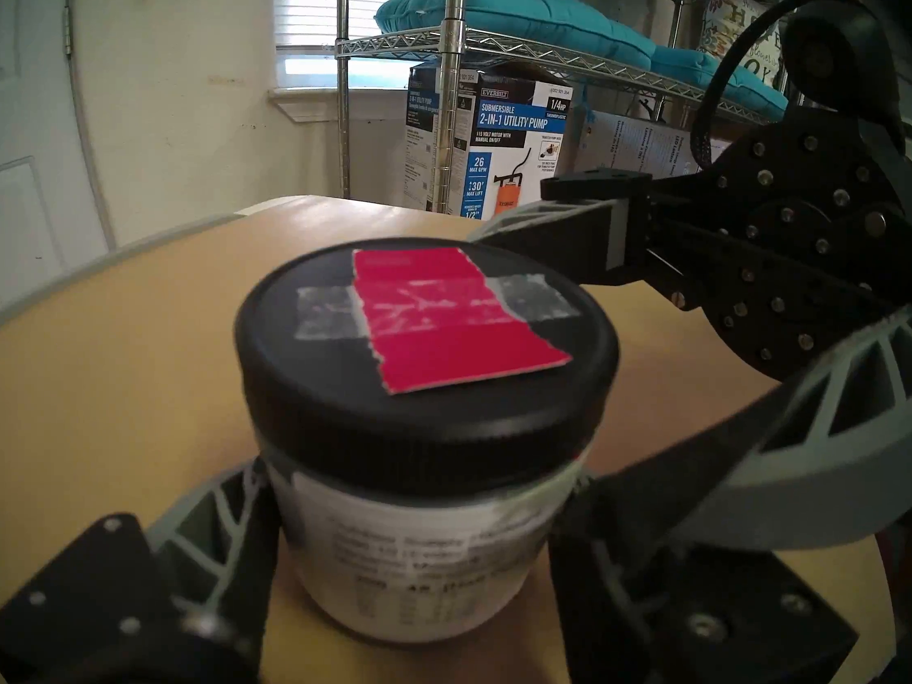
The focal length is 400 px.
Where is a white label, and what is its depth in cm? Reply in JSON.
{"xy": [398, 572], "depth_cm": 7.1}
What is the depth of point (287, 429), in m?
0.061
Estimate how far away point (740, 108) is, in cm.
80.2
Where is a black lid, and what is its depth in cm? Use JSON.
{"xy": [318, 401], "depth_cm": 5.6}
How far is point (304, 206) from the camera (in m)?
0.410
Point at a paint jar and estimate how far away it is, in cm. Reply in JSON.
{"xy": [420, 502], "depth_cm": 6.0}
